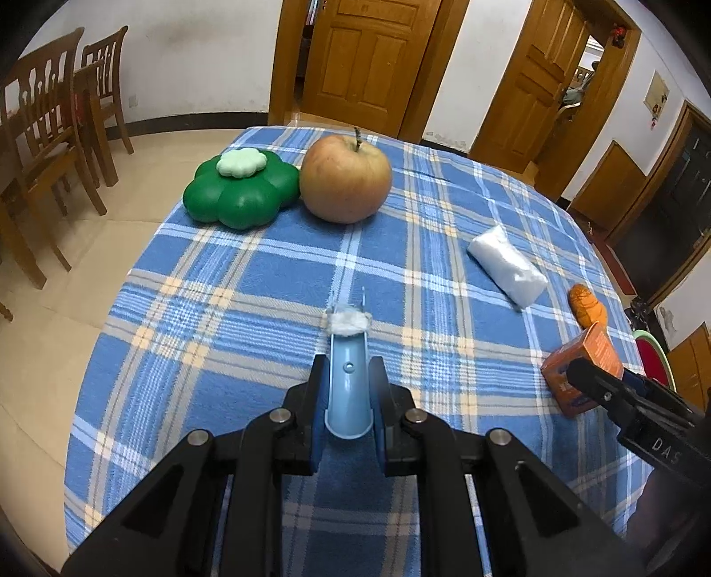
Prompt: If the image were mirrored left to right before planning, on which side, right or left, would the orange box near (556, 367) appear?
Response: Left.

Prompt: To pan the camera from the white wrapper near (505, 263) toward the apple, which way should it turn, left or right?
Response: Left.

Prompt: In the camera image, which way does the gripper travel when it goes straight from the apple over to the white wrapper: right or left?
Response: Right.

